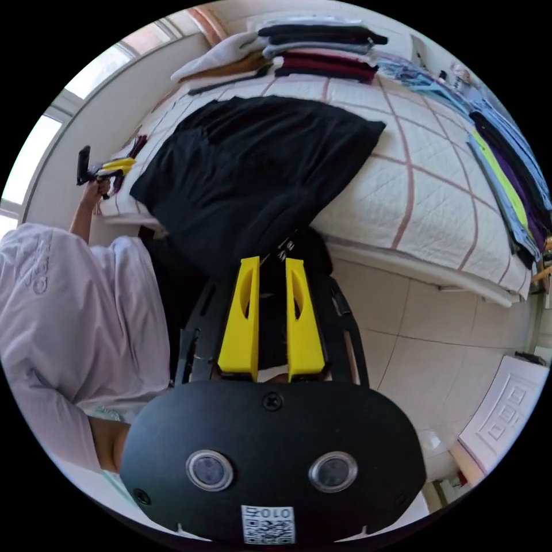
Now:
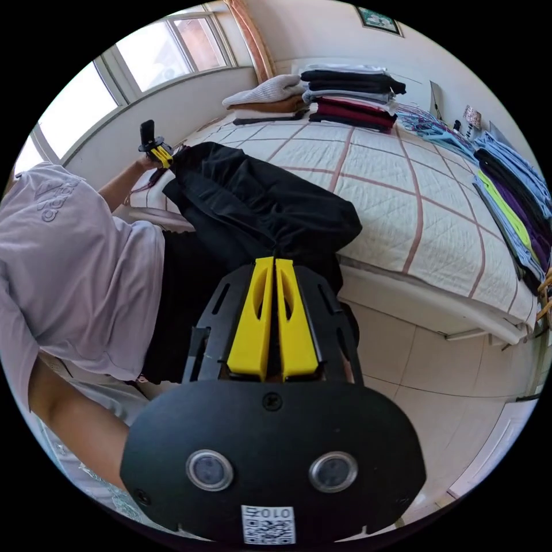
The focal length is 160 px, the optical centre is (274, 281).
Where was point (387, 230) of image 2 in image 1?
[375, 209]
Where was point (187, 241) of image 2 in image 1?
[170, 251]
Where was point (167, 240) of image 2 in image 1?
[151, 253]
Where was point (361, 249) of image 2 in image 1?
[348, 228]
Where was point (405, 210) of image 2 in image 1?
[395, 185]
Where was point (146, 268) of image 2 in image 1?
[143, 292]
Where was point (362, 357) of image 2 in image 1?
[360, 311]
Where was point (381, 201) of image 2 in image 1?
[369, 176]
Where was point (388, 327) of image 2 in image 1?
[382, 281]
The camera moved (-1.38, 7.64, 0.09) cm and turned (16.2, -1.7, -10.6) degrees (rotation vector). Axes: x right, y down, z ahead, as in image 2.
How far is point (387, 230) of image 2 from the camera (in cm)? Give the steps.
In image 1: (375, 209)
Lens distortion: too large to triangulate
Depth ≈ 25.9 cm
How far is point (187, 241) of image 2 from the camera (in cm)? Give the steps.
In image 1: (170, 251)
Lens distortion: too large to triangulate
Depth ≈ 35.0 cm
